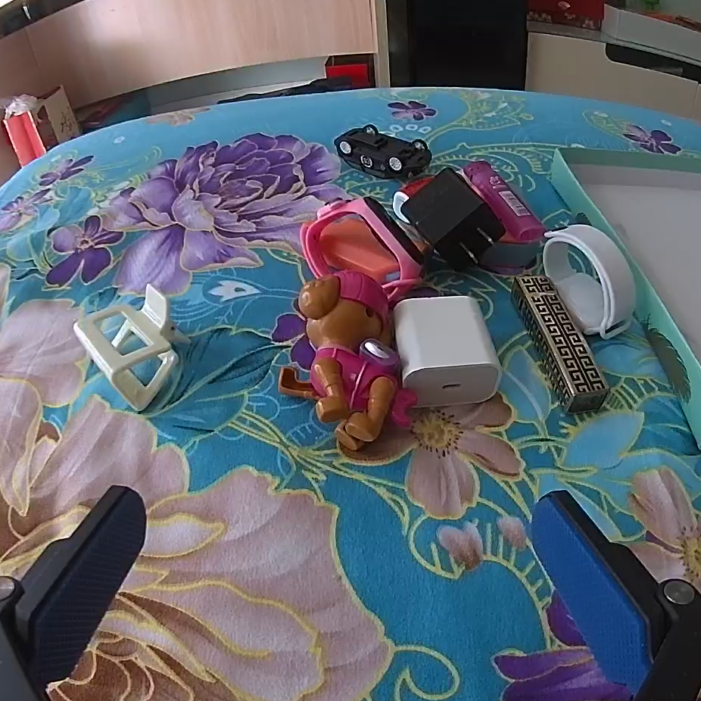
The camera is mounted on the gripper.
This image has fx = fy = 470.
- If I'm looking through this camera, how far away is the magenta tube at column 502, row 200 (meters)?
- It's about 0.254 m away.
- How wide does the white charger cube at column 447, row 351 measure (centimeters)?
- 4.1 cm
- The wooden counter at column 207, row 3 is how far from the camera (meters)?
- 1.099 m.
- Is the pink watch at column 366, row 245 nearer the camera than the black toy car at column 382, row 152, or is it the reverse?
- That would be the pink watch.
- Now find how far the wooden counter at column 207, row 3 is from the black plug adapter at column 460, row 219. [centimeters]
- Around 141.7 cm.
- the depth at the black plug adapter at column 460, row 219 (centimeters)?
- The camera is 22.9 cm from the black plug adapter at column 460, row 219.
